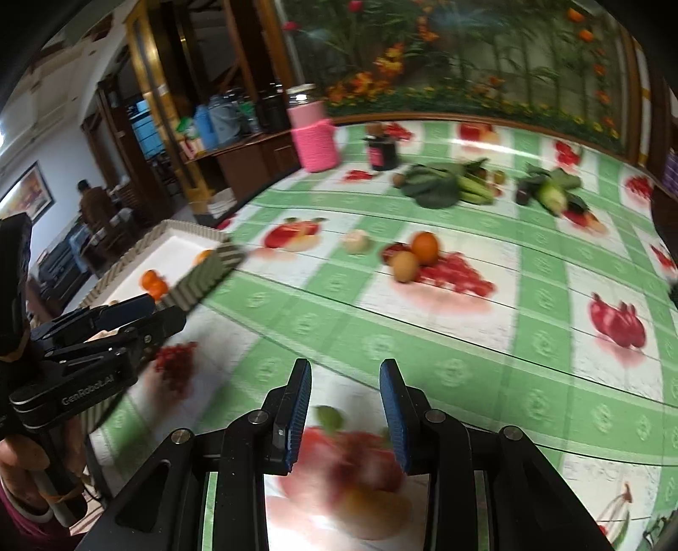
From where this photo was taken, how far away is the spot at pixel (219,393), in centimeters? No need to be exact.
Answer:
19
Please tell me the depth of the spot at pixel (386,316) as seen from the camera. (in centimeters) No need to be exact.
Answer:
21
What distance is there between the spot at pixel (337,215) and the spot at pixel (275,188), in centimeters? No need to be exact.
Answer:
21
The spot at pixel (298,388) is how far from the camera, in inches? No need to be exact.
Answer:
4
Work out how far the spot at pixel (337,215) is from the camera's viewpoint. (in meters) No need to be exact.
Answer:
0.34
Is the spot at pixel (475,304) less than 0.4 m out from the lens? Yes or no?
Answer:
yes
